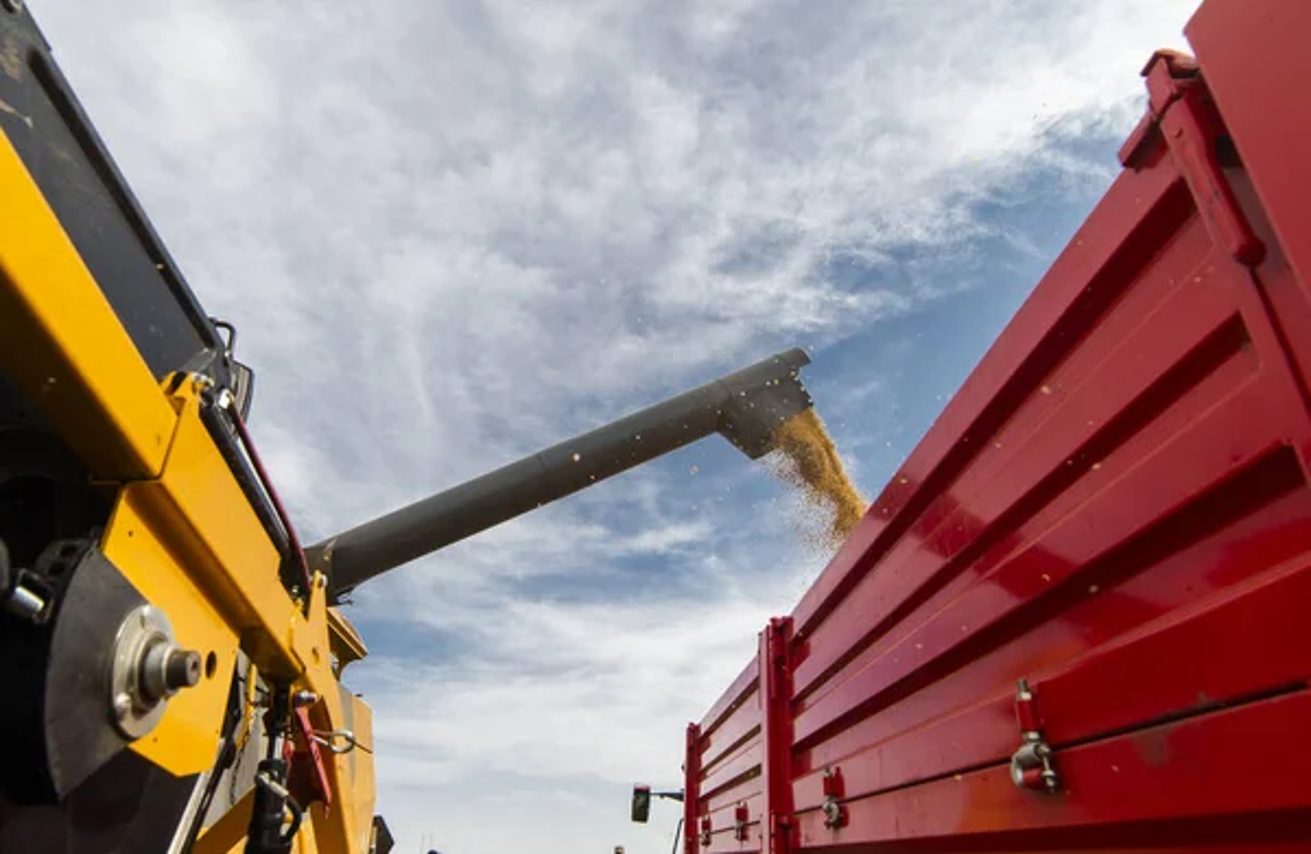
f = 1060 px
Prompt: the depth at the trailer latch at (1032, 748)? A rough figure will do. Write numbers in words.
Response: One hundred seventy-three centimetres

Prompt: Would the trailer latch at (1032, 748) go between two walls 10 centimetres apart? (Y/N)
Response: Y

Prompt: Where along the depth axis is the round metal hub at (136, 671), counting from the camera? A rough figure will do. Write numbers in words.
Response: One hundred fifty-three centimetres

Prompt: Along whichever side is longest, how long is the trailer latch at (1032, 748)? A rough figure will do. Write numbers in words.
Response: Eighteen centimetres

